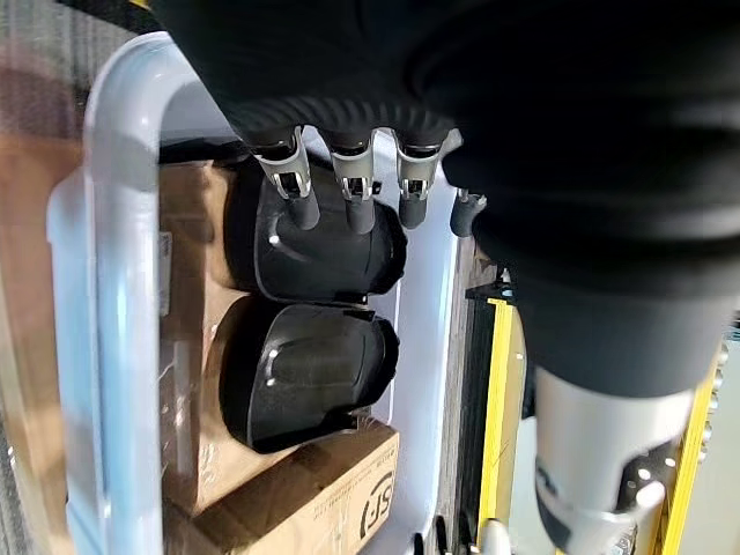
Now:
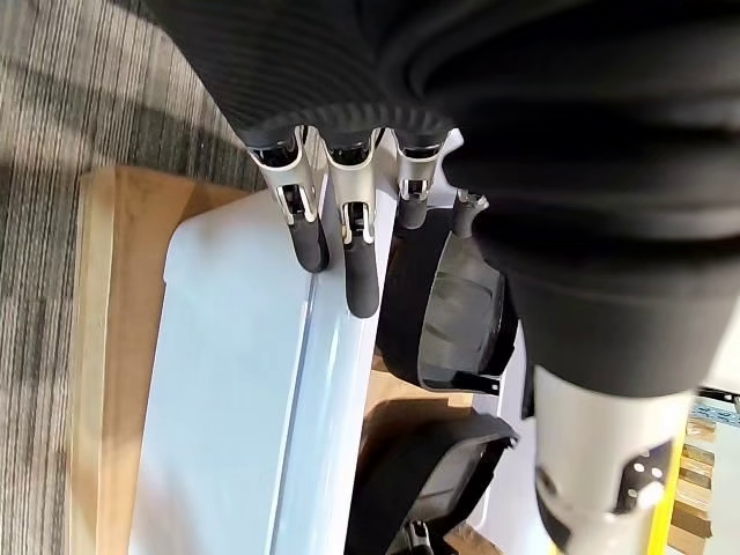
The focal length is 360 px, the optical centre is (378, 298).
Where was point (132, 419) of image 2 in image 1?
[46, 366]
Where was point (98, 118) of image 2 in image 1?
out of view
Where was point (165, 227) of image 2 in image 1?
[41, 190]
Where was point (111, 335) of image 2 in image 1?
[8, 295]
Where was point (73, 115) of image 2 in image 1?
out of view
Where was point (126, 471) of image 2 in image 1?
[51, 410]
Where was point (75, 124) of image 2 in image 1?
out of view
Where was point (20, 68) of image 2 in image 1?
out of view
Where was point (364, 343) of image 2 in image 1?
[151, 263]
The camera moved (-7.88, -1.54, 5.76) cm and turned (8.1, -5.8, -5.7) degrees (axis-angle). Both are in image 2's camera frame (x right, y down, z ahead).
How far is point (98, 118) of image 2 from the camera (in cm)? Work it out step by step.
Same point in image 1: out of view, so can't triangulate
Depth by eye ≈ 38.7 cm
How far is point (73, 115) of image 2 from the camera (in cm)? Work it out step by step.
Same point in image 1: out of view, so can't triangulate
Depth by eye ≈ 37.1 cm
